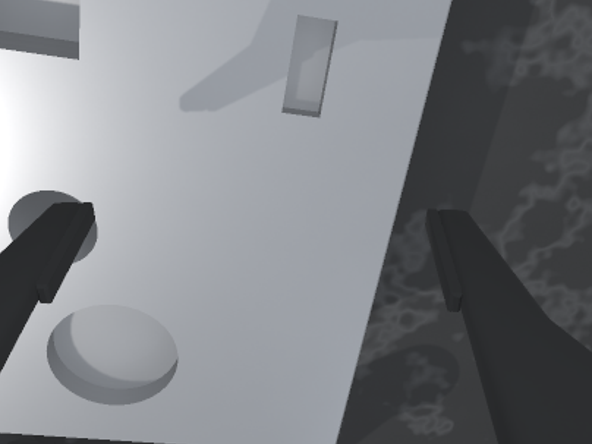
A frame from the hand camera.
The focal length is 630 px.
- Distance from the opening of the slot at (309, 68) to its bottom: 0.004 m
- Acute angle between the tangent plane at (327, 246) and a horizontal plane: 0°
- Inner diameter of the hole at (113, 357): 0.035 m
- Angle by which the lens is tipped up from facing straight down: 30°
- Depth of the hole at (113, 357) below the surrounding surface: 0.006 m
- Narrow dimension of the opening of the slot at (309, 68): 0.009 m
